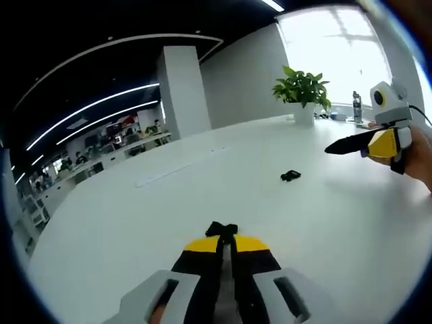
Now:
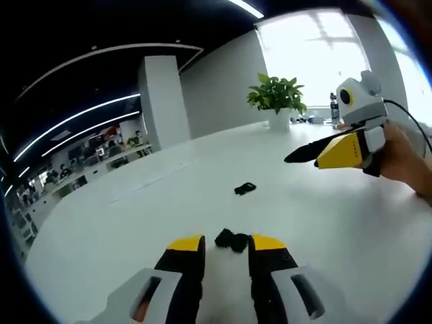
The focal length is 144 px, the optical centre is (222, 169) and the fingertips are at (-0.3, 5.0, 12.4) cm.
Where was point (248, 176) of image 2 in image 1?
[285, 164]
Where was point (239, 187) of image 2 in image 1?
[285, 174]
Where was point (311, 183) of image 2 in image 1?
[346, 176]
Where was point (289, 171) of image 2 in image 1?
[325, 163]
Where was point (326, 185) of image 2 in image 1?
[359, 179]
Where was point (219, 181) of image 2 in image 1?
[254, 171]
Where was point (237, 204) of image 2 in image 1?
[281, 191]
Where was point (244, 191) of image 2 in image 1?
[289, 178]
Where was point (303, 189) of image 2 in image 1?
[340, 180]
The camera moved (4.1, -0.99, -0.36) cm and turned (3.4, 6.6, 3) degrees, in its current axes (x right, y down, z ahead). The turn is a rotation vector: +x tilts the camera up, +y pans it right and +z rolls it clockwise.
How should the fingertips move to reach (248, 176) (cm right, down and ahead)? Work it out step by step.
In image 1: (285, 164)
Lens distortion: too large to triangulate
Depth ≈ 25.8 cm
Right of the camera = (x - centre x) · depth / focal length = (248 - 222) · 25.8 / 144 = 4.7 cm
Down from the camera = (y - centre y) · depth / focal length = (176 - 169) · 25.8 / 144 = 1.3 cm
Offset = (right, down, depth) - fingertips = (4.7, 1.3, 25.8) - (-0.3, 5.0, 12.4) = (5.0, -3.7, 13.4) cm
Between the fingers? no
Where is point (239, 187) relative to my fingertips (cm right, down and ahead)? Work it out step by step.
In image 1: (285, 174)
Lens distortion: too large to triangulate
Depth ≈ 22.2 cm
Right of the camera ≈ 2.8 cm
Down from the camera ≈ 2.8 cm
Offset = (right, down, depth) - fingertips = (2.8, 2.8, 22.2) - (-0.3, 5.0, 12.4) = (3.1, -2.2, 9.8) cm
Between the fingers? no
